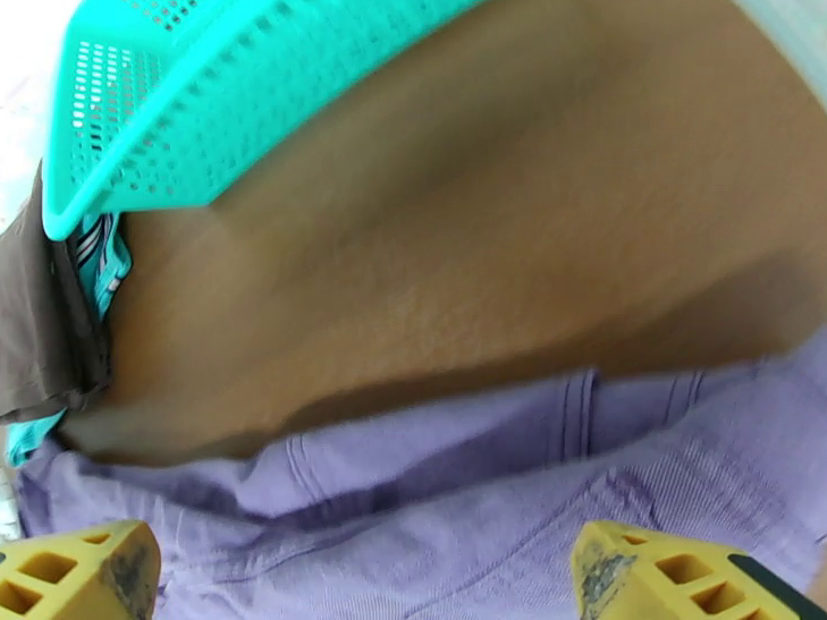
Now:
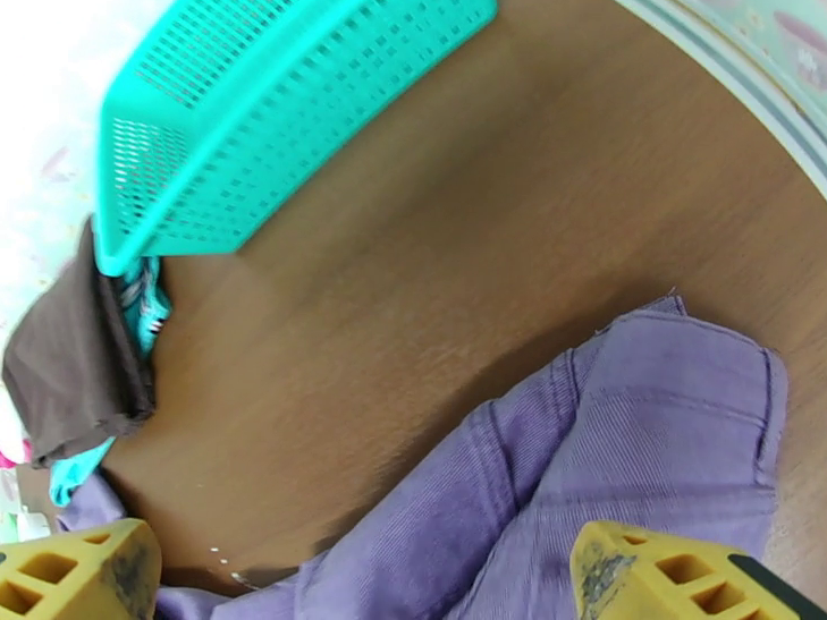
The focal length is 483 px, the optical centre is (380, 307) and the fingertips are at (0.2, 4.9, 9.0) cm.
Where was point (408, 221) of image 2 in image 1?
[432, 193]
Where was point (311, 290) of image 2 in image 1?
[302, 265]
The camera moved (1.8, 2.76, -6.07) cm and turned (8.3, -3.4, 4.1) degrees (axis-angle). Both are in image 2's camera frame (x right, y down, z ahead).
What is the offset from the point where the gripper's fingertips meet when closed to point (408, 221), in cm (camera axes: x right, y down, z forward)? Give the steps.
Same point in image 1: (432, 193)
Lens distortion: small
Without the rotation = (432, 193) rotated by (-8.3, 3.4, -4.1) degrees = (454, 260)
Parallax in x = 454 − 408 = 46 px
Pixels from centre = 454 − 380 = 74 px
Depth = (focal length × move right − pixels from centre × move ahead) ÷ parallax = (483 × 1.8 − 74 × (-6.07)) ÷ 46 = (869.4 − (-449.18)) ÷ 46 = 1318.58 ÷ 46 = 28.7 cm
Right of the camera = (x − centre x) × depth ÷ focal length = (408 − 380) × 28.7 ÷ 483 = 1.7 cm
Down from the camera = (y − centre y) × depth ÷ focal length = (221 − 307) × 28.7 ÷ 483 = -5.1 cm
Offset = (right, down, depth) − fingertips = (1.7, -5.1, 28.7) − (0.2, 4.9, 9.0) = (1.5, -10.0, 19.7) cm
Would the fingertips close on that exact spot? no
